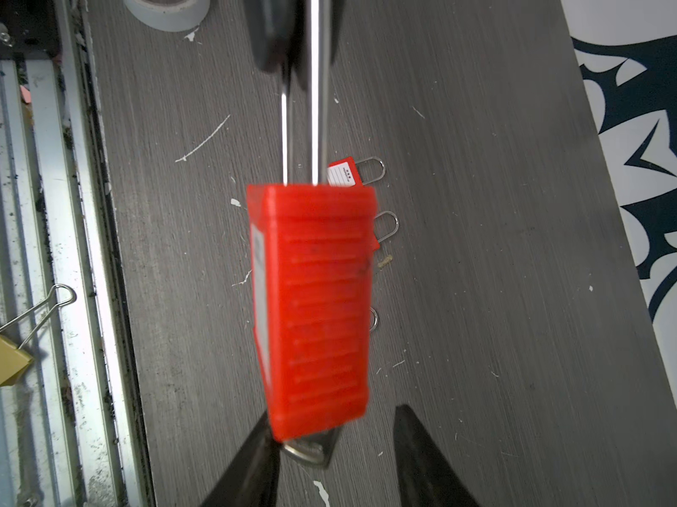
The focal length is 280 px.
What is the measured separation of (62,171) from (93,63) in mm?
118

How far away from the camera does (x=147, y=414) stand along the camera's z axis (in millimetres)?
273

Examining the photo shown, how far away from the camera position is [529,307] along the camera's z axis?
398mm

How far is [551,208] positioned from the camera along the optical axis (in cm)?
43.3

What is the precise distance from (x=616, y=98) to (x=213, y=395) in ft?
2.361

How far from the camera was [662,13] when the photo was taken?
40.9 cm

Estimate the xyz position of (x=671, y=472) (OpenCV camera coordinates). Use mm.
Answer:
(502, 308, 423)

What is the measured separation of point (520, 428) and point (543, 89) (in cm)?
48.5

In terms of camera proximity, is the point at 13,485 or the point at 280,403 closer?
the point at 280,403

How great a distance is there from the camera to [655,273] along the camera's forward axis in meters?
0.463

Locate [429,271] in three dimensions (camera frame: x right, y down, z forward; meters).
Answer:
(0.117, 0.023, 0.367)

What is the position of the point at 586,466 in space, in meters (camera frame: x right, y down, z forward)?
(0.341, 0.275, 0.386)

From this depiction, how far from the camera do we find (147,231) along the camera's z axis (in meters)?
0.296

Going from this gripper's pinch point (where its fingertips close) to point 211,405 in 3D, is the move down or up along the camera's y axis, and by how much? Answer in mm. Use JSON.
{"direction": "down", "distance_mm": 93}

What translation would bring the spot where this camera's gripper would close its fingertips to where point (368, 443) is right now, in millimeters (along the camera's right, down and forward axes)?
(34, 149, 224)

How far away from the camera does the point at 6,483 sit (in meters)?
0.238

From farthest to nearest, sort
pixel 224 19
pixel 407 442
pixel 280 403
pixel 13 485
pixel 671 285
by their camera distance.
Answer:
pixel 671 285 → pixel 224 19 → pixel 13 485 → pixel 407 442 → pixel 280 403

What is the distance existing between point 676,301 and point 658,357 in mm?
88

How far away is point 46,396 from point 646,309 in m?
0.784

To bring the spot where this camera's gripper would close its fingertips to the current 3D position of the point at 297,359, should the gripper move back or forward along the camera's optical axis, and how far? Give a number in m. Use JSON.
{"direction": "back", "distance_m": 0.042}

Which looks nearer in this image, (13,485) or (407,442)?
(407,442)

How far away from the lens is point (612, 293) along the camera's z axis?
0.441m

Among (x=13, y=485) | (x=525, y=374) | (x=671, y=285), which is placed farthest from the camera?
(x=671, y=285)

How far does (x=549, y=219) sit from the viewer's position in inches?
16.92

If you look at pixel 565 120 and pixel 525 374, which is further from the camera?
pixel 565 120

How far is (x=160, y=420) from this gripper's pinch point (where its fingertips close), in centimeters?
26.9

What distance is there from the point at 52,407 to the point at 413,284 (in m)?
0.377
